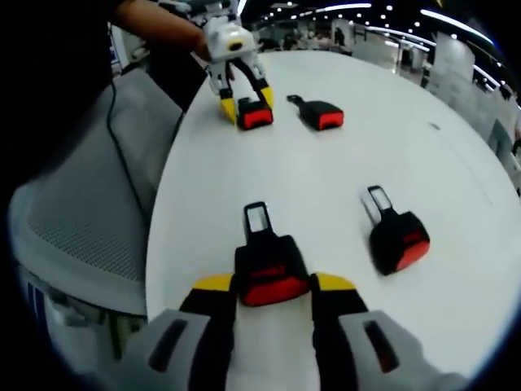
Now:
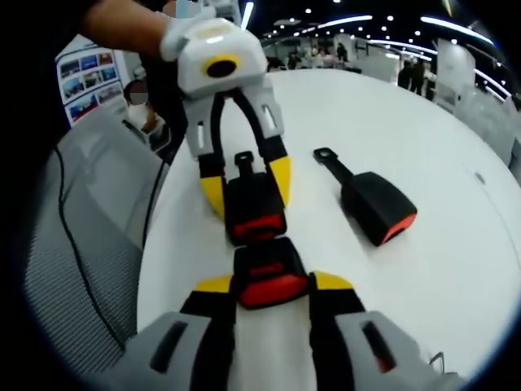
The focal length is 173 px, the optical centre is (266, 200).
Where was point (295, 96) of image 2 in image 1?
[282, 70]
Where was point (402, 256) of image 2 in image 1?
[337, 137]
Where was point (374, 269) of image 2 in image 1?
[317, 139]
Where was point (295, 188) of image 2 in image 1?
[272, 111]
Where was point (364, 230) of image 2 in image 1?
[311, 125]
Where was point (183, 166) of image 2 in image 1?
[198, 109]
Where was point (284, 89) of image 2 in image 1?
[278, 65]
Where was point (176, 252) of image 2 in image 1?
[197, 142]
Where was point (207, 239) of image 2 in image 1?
[219, 133]
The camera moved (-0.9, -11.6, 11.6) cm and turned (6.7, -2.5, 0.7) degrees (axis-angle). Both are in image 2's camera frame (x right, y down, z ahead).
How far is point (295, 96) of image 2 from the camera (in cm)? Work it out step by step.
Match in image 1: (282, 70)
Lens distortion: too large to triangulate
Depth ~ 46.6 cm
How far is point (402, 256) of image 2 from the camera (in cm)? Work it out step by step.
Match in image 1: (337, 137)
Lens distortion: too large to triangulate
Depth ~ 11.3 cm
